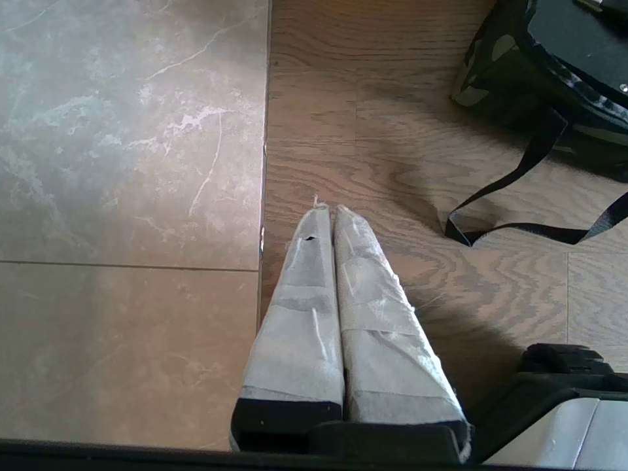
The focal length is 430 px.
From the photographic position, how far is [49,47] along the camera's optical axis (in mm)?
607

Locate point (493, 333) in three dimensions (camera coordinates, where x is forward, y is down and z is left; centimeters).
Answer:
(61.6, 14.0, -25.6)

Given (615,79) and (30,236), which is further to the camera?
(30,236)

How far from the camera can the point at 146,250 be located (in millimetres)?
589

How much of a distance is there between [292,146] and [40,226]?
15.10 inches

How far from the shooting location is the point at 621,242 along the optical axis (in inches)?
24.88

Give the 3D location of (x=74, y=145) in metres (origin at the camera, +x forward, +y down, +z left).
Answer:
(0.596, -0.132, 0.351)

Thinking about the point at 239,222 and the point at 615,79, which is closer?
the point at 615,79

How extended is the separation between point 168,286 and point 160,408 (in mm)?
170

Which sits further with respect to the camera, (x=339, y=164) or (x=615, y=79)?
(x=339, y=164)

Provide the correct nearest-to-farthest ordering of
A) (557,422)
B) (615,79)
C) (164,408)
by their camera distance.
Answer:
(557,422), (615,79), (164,408)

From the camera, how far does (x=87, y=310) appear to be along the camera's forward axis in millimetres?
579

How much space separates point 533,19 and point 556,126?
0.409ft

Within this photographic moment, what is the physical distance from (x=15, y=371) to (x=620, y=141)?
2.778ft

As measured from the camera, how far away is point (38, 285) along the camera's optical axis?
580 mm

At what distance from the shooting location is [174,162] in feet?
1.98

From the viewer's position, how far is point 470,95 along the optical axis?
1.932ft

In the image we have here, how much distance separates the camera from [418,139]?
62.8 cm

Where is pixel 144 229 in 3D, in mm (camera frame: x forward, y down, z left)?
(591, -9, 244)

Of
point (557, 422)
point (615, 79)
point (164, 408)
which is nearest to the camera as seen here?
point (557, 422)

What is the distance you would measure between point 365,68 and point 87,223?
465 mm

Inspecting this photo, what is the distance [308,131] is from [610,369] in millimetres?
477

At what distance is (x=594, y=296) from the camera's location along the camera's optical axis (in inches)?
24.64
